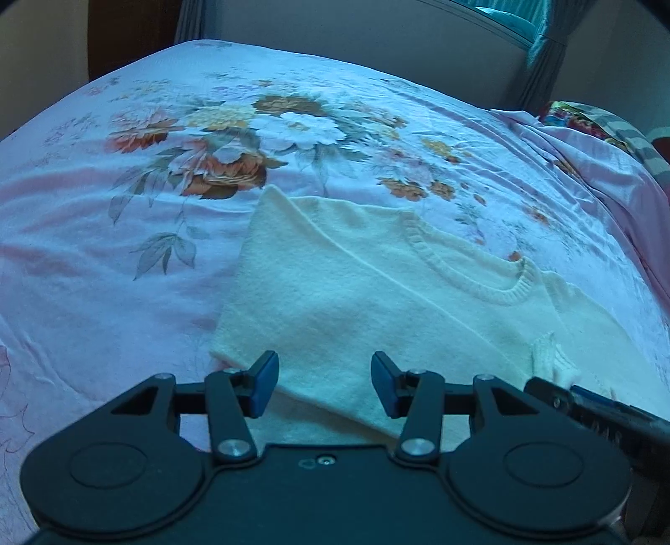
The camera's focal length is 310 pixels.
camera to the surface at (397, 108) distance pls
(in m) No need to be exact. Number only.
0.57

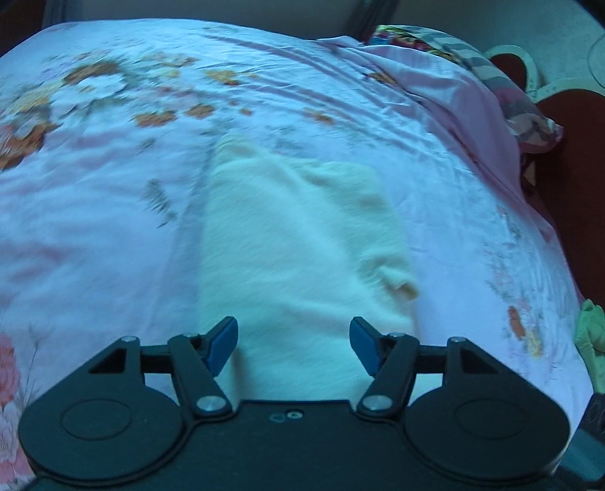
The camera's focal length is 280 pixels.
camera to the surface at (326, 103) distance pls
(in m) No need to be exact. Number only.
0.47

